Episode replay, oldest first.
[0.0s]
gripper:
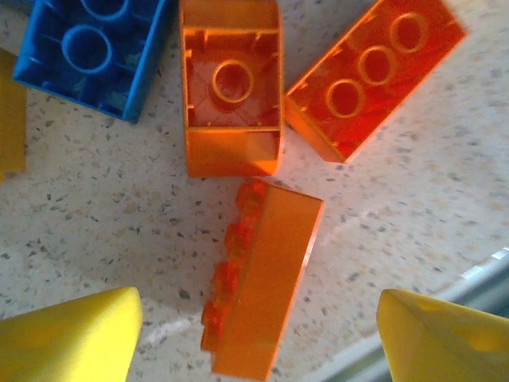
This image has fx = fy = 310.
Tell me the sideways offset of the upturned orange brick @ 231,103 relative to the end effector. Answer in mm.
left 9

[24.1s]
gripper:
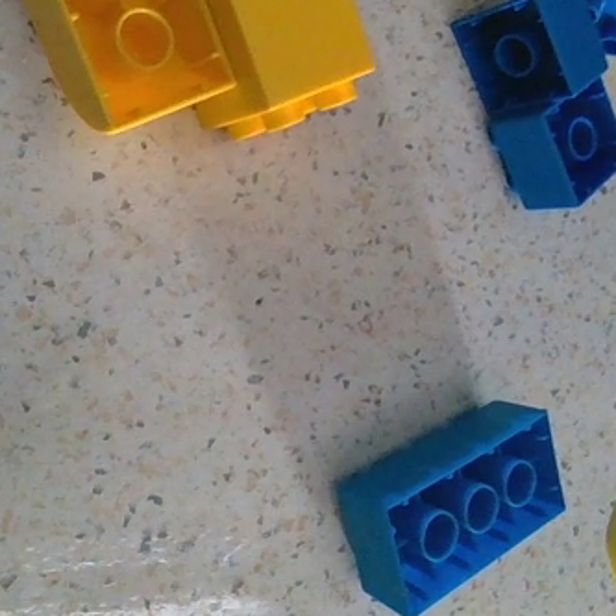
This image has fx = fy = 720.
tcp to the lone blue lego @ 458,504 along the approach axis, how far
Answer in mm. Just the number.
75

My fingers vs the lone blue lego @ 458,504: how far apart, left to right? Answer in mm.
right 56

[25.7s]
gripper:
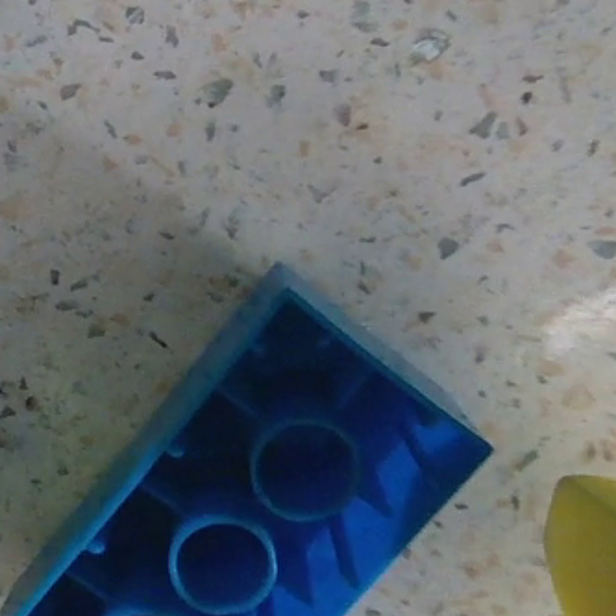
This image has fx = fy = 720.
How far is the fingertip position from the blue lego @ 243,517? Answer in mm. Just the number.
5

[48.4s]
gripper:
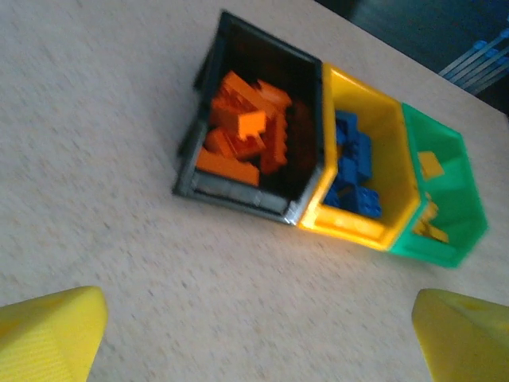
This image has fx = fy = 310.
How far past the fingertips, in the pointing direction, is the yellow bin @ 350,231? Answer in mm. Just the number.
200

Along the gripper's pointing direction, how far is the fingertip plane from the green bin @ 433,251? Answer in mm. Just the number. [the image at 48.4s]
229

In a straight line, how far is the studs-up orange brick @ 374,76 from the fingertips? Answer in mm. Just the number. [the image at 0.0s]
87

